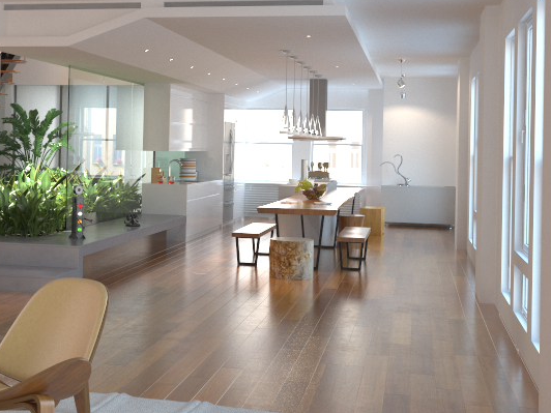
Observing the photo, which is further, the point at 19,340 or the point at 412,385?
the point at 412,385

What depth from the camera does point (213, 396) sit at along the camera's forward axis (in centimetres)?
511

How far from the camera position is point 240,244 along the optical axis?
1294 centimetres

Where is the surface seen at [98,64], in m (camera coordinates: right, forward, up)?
(-1.99, 10.17, 1.60)

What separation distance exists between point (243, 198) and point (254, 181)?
28.3 inches

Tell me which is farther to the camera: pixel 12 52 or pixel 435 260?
pixel 435 260

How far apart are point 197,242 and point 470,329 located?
6300mm

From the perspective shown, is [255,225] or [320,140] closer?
[255,225]

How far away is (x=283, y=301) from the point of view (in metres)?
8.30

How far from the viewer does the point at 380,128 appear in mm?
17653

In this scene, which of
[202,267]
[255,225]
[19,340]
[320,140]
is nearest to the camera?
[19,340]

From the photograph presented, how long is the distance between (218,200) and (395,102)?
4090 mm

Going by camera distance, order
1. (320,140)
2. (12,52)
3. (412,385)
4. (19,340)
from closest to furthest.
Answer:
(19,340), (412,385), (12,52), (320,140)

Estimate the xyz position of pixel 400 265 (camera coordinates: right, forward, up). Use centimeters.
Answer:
(148, 1118, -69)

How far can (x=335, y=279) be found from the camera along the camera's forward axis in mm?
9771

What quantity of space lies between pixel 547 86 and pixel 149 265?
6735 millimetres

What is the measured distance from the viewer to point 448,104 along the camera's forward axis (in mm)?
16981

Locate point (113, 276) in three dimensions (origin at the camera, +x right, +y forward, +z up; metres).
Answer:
(-1.67, 9.47, -0.73)

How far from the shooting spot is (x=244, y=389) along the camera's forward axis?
208 inches

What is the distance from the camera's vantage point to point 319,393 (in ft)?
17.3

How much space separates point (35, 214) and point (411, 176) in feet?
29.6

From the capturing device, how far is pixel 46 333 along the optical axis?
166 inches

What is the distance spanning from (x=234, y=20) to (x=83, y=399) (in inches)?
187
